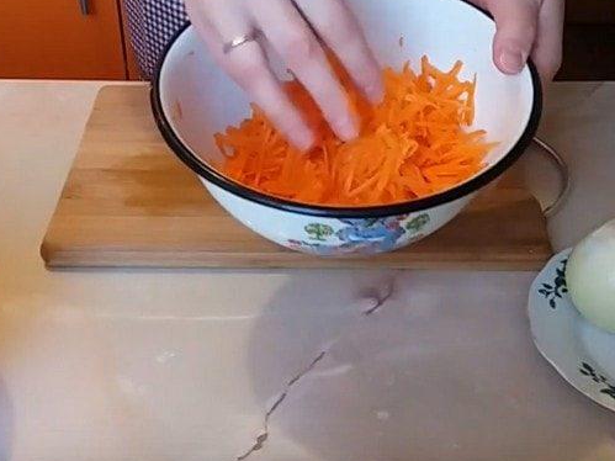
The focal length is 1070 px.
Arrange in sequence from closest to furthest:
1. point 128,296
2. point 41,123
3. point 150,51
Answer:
point 128,296, point 41,123, point 150,51

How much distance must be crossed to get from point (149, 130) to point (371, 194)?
32 cm

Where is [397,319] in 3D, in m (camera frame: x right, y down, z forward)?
(0.07, 0.07, 0.80)

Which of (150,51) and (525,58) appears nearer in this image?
(525,58)

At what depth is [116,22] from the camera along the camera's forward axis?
1.91m

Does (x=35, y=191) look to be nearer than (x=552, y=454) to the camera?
No

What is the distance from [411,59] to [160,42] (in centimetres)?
39

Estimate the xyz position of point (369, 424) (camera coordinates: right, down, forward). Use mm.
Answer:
(42, 131, 722)

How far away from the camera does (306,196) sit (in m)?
0.75

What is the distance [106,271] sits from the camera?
856mm

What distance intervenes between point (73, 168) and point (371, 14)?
0.96 feet

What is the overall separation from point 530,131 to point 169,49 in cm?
27

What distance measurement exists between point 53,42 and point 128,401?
1.33m

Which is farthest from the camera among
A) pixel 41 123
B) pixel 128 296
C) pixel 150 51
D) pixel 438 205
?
pixel 150 51

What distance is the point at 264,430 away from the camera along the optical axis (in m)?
0.72

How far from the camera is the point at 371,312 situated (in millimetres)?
812

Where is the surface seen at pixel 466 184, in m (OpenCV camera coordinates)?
(0.10, -0.03, 0.68)

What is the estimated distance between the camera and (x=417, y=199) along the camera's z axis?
679 mm

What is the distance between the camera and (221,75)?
32.6 inches

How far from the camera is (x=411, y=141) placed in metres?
0.77

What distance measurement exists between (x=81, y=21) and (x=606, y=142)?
1.18m

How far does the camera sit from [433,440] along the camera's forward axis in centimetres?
71

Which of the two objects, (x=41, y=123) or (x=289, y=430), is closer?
(x=289, y=430)
